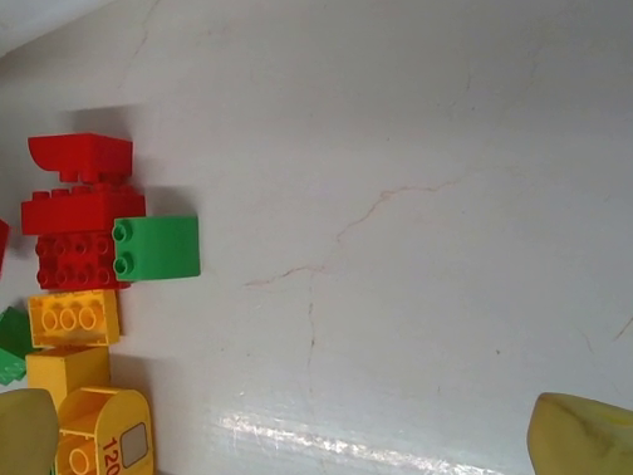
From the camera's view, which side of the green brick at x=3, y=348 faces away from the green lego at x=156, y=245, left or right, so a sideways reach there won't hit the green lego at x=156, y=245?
Left.
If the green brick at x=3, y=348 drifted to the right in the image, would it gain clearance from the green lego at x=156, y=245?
No.
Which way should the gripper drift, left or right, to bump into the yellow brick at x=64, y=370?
Left.
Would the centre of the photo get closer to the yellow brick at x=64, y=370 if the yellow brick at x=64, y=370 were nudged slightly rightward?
Yes.
